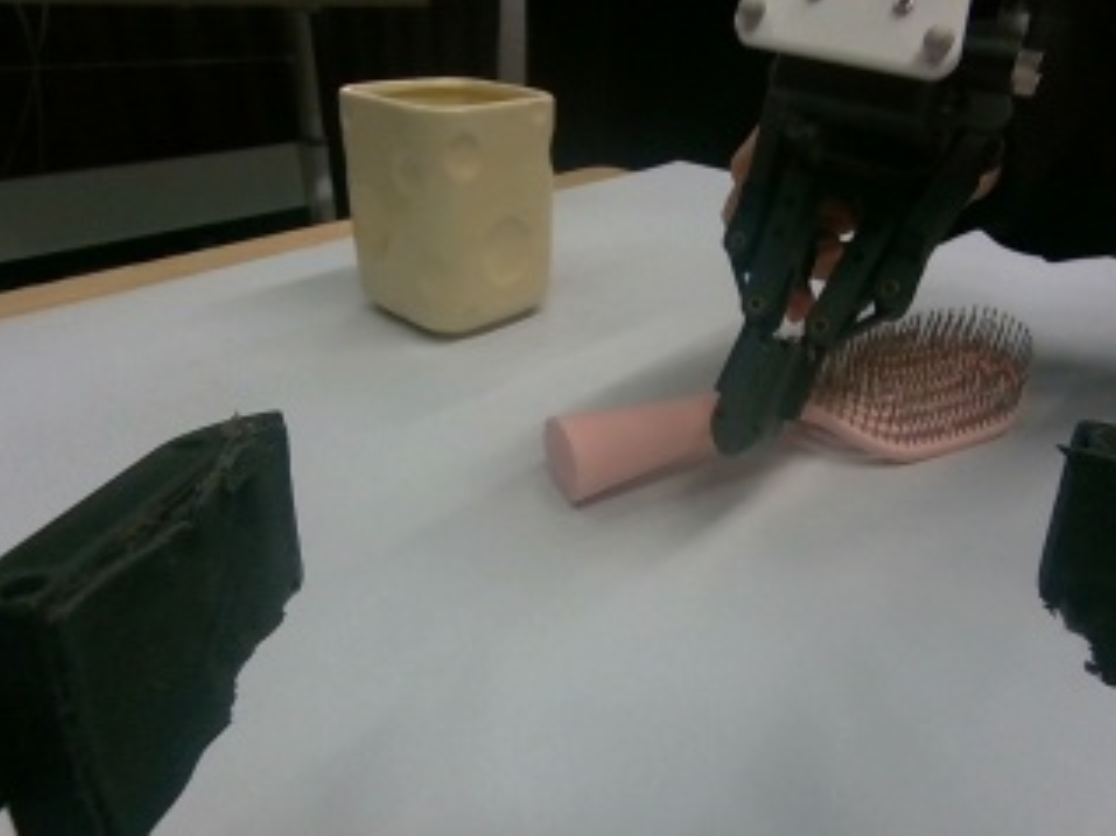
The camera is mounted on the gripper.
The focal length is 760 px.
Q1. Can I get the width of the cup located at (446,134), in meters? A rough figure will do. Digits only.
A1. 0.10

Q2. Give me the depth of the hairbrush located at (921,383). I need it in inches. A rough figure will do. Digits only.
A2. 13

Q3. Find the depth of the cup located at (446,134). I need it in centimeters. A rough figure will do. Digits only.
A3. 33

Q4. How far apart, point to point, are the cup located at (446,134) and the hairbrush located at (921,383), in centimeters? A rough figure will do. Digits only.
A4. 23

